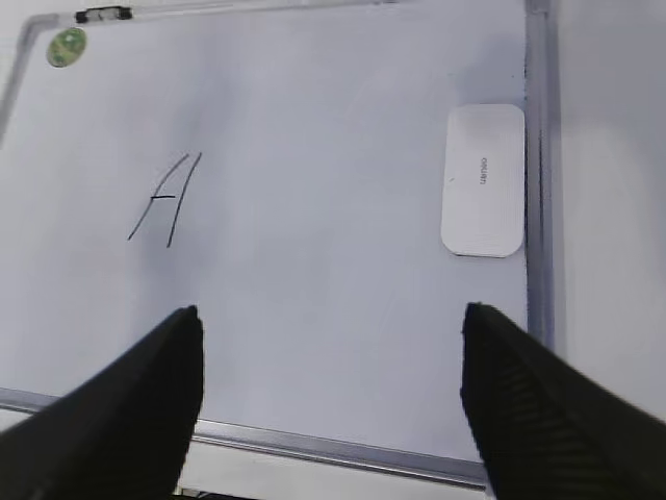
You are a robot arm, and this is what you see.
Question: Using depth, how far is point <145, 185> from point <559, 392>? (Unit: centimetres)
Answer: 50.3

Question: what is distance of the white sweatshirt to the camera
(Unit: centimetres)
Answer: not in the image

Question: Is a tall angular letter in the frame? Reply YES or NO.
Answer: YES

